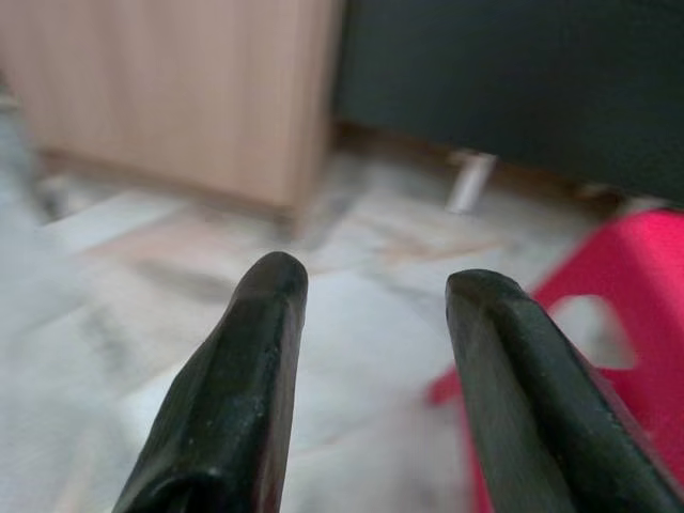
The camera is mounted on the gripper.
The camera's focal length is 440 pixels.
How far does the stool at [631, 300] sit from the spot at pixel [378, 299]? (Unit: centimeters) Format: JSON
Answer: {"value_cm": 53.0}
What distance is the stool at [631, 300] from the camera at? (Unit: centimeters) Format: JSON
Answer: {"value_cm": 35.8}
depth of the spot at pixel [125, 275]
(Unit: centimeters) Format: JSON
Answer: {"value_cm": 79.6}
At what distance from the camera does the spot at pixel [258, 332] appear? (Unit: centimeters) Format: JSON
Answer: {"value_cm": 6.6}
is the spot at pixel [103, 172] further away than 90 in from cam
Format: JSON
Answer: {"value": false}
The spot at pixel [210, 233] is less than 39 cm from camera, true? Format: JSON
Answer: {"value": false}
